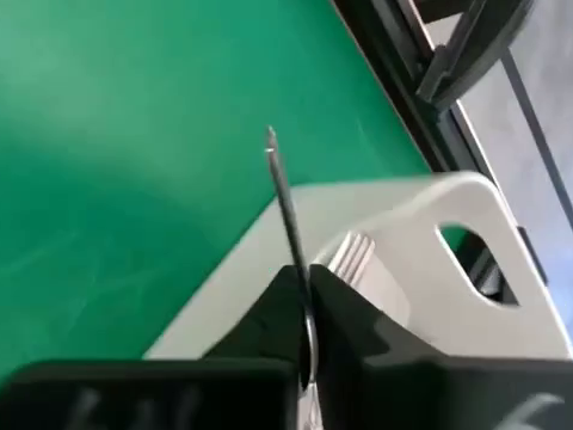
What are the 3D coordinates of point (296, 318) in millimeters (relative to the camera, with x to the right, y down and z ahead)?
(2, 20, 75)

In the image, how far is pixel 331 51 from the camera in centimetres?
18.1

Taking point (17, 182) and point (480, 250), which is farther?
point (480, 250)

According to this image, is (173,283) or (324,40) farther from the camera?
(324,40)

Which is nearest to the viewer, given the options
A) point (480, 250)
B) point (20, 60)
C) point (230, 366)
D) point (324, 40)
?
point (230, 366)

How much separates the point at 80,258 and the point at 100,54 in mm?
72

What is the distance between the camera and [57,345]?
135mm

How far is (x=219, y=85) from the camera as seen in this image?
154mm

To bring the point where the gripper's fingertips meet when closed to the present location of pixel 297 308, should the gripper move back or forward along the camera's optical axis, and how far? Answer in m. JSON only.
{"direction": "back", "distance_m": 0.030}

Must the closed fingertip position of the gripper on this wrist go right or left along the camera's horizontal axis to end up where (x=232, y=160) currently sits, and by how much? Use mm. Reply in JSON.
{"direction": "left", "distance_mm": 27}

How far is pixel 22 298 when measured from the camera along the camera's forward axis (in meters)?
0.13

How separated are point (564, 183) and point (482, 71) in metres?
2.43

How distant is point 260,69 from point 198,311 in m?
0.10

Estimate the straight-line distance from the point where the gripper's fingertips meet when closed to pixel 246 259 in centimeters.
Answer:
5.1

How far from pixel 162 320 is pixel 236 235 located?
0.05 m

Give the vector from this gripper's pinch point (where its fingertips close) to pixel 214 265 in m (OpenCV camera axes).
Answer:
(-0.035, 0.003, 0.054)

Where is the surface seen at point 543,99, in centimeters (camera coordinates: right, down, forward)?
(124.8, -56.1, 194.8)

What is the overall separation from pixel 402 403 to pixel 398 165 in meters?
0.18

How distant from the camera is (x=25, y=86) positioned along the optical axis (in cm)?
11.9

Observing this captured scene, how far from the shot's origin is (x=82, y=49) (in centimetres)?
12.6

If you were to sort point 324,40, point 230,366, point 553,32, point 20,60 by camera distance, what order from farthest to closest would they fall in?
point 553,32, point 324,40, point 20,60, point 230,366

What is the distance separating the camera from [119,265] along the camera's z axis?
14.3cm

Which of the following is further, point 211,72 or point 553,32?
point 553,32

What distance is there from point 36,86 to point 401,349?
0.13 meters

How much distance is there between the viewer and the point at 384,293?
21.9 cm

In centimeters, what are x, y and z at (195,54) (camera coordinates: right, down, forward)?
(-3.5, -6.2, 14.7)

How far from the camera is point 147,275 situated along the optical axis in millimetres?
149
